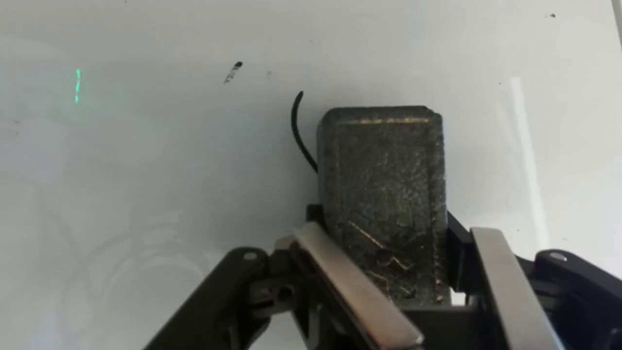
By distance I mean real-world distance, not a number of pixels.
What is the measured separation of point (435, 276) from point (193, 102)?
0.438 ft

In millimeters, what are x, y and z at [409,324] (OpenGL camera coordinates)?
(20, -31, -75)

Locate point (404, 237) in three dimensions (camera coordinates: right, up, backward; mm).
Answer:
(35, -23, -137)

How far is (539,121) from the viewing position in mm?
198

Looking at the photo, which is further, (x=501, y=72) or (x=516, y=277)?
(x=501, y=72)

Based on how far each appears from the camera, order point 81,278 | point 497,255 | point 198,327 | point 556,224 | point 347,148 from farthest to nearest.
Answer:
point 556,224
point 81,278
point 347,148
point 497,255
point 198,327

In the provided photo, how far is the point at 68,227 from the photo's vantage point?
0.165 m

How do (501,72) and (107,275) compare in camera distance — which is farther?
(501,72)

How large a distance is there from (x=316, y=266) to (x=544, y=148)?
0.527ft

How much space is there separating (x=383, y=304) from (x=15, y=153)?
0.576ft

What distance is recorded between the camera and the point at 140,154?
0.553ft

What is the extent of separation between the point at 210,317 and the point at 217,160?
0.330 feet

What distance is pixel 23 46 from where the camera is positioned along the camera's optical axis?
0.543 ft

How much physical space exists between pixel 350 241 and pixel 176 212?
86mm

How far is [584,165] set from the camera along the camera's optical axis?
0.199m

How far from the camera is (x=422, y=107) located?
0.139 m

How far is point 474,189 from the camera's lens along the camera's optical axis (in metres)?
0.190

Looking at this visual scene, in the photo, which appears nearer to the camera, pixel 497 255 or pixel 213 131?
pixel 497 255

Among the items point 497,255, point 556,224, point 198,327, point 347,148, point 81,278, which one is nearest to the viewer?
point 198,327

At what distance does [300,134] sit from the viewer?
179 millimetres

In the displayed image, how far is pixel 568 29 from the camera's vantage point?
0.206m

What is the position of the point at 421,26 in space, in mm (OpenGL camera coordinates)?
(59, 82, -194)

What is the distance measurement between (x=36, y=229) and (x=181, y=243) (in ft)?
0.213
